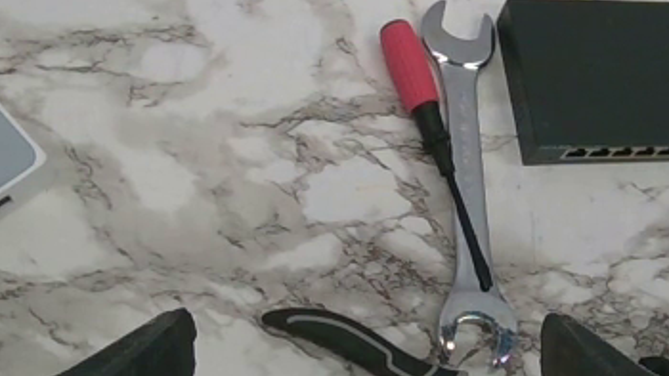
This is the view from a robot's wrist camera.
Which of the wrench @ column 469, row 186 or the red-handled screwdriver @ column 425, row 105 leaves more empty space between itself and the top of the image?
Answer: the wrench
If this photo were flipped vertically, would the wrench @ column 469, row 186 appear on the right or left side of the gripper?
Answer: right
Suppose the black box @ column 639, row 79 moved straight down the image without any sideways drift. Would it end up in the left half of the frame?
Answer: no
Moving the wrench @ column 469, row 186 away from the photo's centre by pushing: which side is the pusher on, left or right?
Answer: left
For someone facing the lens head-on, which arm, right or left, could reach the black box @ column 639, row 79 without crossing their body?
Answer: left
